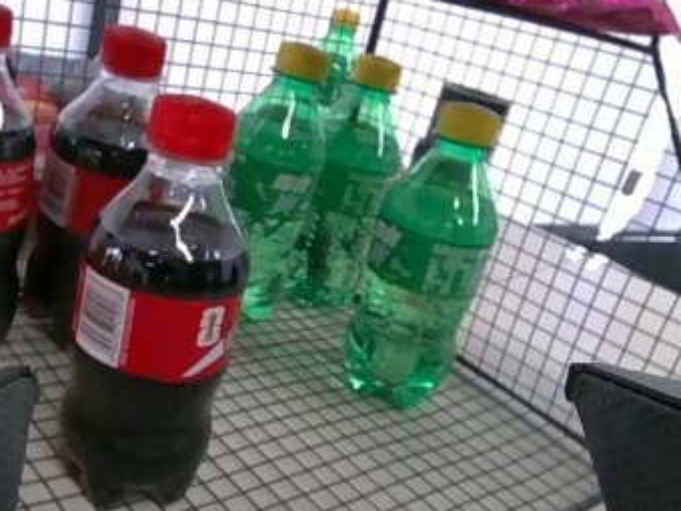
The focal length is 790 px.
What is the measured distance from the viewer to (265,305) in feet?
1.51

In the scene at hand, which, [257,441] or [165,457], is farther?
[257,441]

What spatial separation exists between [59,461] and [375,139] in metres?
0.26

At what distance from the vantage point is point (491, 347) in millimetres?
519

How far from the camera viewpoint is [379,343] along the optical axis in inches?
16.00

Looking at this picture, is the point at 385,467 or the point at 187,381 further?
the point at 385,467

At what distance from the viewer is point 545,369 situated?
51.5cm

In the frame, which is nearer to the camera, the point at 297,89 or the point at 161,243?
the point at 161,243

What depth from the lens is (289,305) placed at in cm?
49.6

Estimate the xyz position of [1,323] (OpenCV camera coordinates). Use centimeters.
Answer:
(-15.5, 3.1, 34.3)

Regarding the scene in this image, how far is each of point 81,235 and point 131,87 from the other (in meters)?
0.07

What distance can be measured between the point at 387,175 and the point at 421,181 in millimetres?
80

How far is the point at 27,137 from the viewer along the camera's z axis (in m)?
0.32

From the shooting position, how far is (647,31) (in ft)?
1.23

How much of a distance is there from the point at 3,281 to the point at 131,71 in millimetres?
108

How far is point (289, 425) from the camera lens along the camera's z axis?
1.233 ft

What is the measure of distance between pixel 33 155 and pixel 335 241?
0.20 meters

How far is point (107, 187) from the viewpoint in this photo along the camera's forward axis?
338 millimetres

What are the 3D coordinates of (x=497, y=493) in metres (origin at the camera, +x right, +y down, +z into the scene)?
(0.073, 0.112, 0.375)

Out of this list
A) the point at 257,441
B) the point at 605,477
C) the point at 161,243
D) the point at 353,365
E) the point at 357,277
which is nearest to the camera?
the point at 605,477

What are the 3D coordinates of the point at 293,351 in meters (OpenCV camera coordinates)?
(-0.027, 0.055, 0.445)

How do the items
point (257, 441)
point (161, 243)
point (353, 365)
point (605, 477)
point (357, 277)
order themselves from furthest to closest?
1. point (357, 277)
2. point (353, 365)
3. point (257, 441)
4. point (161, 243)
5. point (605, 477)

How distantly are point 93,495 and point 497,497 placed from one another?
19.0cm
